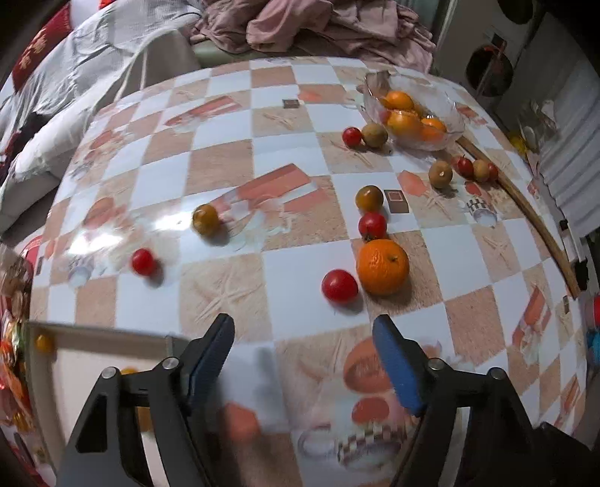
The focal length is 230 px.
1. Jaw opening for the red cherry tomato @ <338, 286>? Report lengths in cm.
I'd say 2.4 centimeters.
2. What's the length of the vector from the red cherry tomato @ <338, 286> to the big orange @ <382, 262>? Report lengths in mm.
The distance is about 31 millimeters.
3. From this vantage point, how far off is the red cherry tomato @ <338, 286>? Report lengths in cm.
Looks like 14.2 centimeters.
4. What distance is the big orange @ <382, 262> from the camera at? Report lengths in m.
Roughly 0.137 meters.
